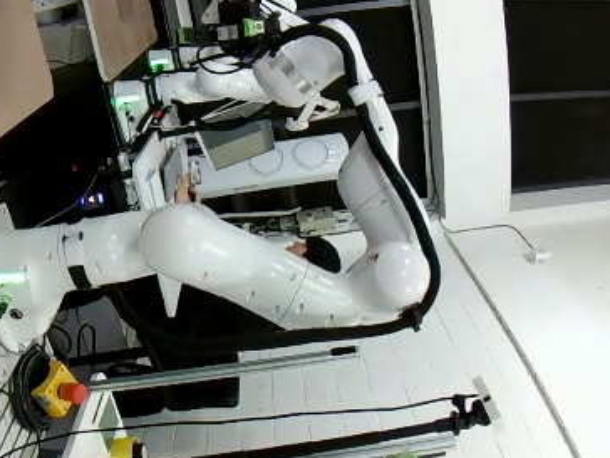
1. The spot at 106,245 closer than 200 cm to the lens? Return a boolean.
True
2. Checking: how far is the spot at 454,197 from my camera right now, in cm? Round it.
It's roughly 523 cm from the lens.
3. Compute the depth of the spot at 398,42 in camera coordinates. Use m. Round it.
About 4.88 m from the camera.
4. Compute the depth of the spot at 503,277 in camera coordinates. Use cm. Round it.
Roughly 452 cm from the viewpoint.
